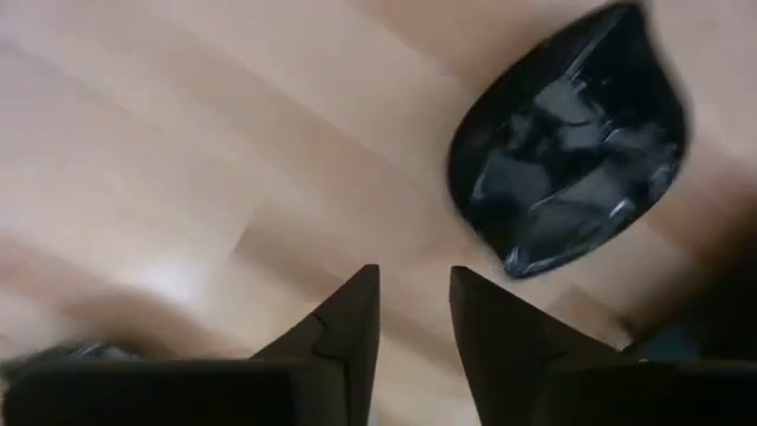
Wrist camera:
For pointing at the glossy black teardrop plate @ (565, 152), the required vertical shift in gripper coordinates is up.
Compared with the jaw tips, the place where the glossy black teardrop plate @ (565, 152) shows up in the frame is higher.
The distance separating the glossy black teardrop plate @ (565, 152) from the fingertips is 75 millimeters.
